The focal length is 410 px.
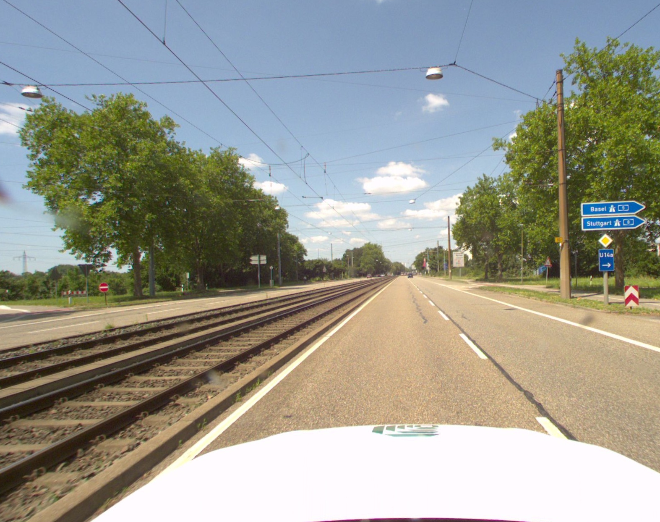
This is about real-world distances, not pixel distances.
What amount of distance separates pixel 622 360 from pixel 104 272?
40390 millimetres

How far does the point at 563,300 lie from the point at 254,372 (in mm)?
16822

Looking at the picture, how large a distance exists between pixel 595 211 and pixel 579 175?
20.5ft

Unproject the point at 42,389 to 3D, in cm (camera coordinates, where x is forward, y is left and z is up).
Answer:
(657, 398, -182)

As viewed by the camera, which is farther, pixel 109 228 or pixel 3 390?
pixel 109 228

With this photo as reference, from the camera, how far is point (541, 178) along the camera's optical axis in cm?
2349

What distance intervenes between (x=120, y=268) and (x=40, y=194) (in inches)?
544

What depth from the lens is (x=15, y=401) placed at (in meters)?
6.19

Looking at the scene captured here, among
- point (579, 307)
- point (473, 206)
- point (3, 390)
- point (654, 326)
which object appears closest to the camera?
point (3, 390)

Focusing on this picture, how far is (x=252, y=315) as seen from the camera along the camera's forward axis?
17.3 metres

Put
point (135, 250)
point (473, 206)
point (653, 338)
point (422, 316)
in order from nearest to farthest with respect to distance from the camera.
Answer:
point (653, 338)
point (422, 316)
point (135, 250)
point (473, 206)

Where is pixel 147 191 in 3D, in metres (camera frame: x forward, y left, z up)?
(36.06, 14.22, 5.51)

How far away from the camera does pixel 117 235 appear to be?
33942mm

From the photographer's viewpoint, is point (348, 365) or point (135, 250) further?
point (135, 250)

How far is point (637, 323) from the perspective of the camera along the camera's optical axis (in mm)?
10291

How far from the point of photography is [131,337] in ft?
40.8

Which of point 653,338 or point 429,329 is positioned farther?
point 429,329

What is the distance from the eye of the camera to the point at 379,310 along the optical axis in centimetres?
1651

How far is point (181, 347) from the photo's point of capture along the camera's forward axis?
10203 millimetres

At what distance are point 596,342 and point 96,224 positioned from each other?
112 feet

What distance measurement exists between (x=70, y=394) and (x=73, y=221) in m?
31.2

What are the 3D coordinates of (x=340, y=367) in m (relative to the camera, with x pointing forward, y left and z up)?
(6.70, -0.23, -1.72)

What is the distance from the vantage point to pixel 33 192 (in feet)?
127
